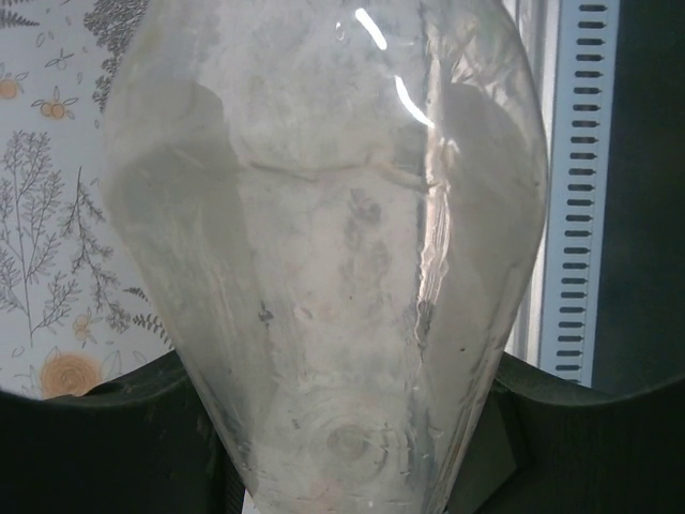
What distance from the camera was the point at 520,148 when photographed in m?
0.290

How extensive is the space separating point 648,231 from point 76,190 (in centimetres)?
41.2

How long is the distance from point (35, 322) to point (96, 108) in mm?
163

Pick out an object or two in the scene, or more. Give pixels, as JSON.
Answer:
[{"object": "clear bottle", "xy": [321, 268]}]

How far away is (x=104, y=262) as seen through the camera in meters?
0.302

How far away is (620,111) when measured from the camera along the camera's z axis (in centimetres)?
29.1

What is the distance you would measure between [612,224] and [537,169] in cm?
6.9

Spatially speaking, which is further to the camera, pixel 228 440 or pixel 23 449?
pixel 228 440

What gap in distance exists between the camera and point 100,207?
11.75 inches

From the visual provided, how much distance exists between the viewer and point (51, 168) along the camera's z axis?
0.296m

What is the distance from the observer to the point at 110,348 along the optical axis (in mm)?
308

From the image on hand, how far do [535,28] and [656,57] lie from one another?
0.284ft

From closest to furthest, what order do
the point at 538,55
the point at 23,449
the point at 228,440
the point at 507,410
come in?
the point at 23,449 < the point at 507,410 < the point at 228,440 < the point at 538,55

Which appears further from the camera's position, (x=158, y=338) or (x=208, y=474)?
(x=158, y=338)

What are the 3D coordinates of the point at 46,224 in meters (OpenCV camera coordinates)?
(-0.211, -0.024, 0.300)

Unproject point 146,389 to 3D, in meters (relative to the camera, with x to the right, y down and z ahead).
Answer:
(-0.034, 0.023, 0.073)

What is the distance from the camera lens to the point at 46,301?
305mm

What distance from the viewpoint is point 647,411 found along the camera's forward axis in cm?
4.3
